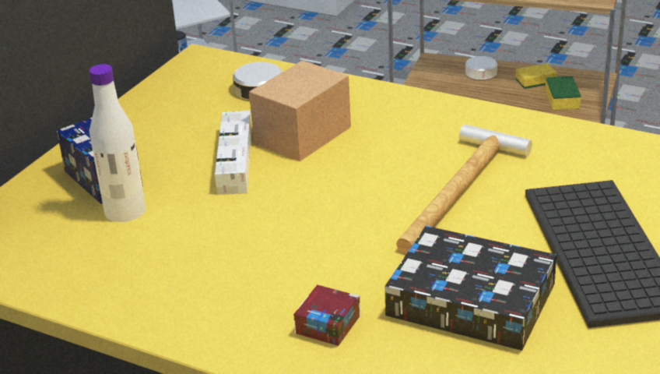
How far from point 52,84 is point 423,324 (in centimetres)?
79.7

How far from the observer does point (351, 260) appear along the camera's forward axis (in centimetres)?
156.1

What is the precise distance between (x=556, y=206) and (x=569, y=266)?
0.444ft

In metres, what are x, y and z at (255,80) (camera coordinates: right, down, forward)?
(-0.125, -0.178, 1.940)

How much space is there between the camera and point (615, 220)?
5.182ft

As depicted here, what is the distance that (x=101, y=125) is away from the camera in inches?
62.50

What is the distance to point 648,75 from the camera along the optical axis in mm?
3771

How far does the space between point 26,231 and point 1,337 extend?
1.075 ft

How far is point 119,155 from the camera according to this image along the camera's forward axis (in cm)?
160.8

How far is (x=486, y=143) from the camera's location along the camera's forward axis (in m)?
1.751

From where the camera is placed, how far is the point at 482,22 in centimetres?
417.6

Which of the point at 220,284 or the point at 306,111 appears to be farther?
the point at 306,111

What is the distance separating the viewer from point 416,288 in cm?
142.4

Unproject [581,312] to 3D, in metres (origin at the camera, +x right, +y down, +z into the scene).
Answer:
(0.314, 0.156, 1.439)

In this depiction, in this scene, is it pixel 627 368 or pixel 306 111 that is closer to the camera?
pixel 627 368

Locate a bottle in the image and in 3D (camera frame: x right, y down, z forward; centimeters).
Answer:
(114, 151), at (-29.9, -4.9, 160.2)

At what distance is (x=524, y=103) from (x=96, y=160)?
1.600 metres
